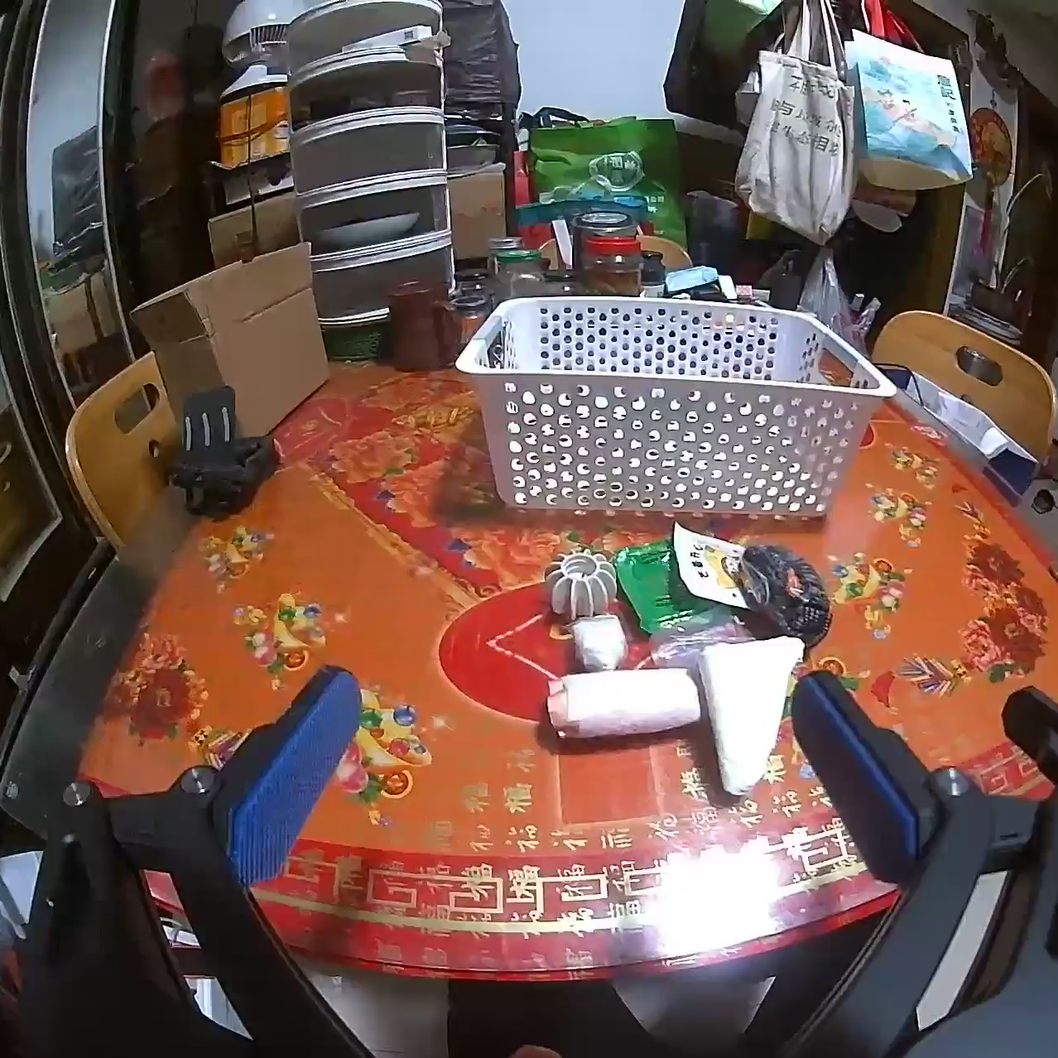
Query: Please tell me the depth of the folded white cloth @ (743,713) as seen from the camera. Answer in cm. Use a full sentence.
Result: The folded white cloth @ (743,713) lies at roughly 22.5 cm from the camera.
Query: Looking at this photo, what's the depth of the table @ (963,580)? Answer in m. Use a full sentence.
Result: Looking through the camera, the table @ (963,580) is about 0.325 m away.
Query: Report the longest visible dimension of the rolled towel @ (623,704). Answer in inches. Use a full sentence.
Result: Taking its longest dimension, the rolled towel @ (623,704) measures about 2.9 in.
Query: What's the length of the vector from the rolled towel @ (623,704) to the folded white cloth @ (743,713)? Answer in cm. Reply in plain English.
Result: Straight-line distance, the rolled towel @ (623,704) to the folded white cloth @ (743,713): 5.9 cm.
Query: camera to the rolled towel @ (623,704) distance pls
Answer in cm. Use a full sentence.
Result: The rolled towel @ (623,704) lies at roughly 23.4 cm from the camera.
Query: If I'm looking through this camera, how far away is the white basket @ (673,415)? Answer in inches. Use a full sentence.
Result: The camera is separated from the white basket @ (673,415) by 12.4 in.
